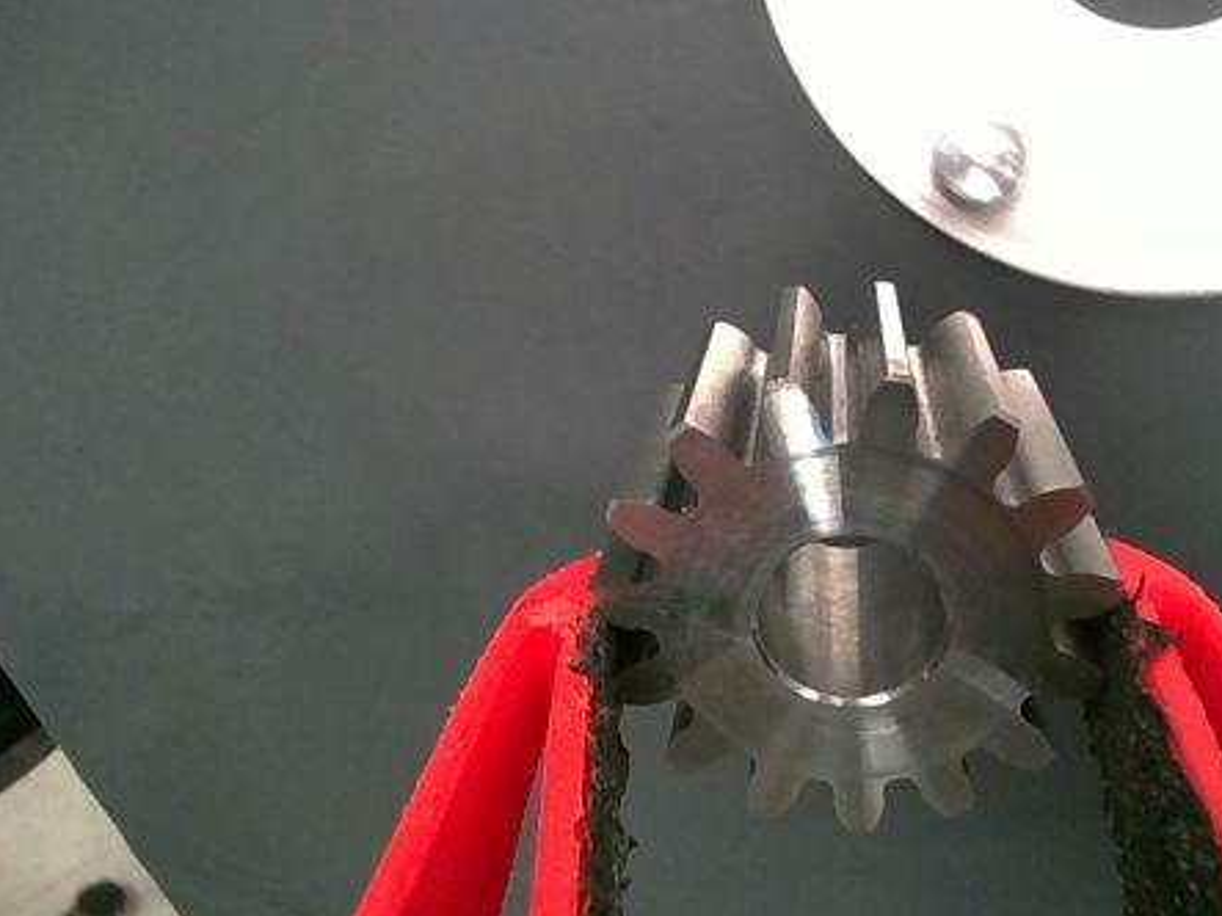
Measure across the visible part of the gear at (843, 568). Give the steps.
Actual size ≈ 4.6 cm
Edges: (728, 327), (959, 809)
Size in pixels = √((959 - 728)² + (809 - 327)²) = 534 px
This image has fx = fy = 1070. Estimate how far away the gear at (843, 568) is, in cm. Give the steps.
Distance from the camera = focal length · actual size / size in pixels = 1070 · 4.6 / 534 = 9.2 cm
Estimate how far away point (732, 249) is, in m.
0.198
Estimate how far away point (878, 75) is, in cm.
18.0
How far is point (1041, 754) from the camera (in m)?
0.088
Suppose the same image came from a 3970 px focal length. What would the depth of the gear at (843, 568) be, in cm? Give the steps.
Distance from the camera = focal length · actual size / size in pixels = 3970 · 4.6 / 534 = 34.2 cm
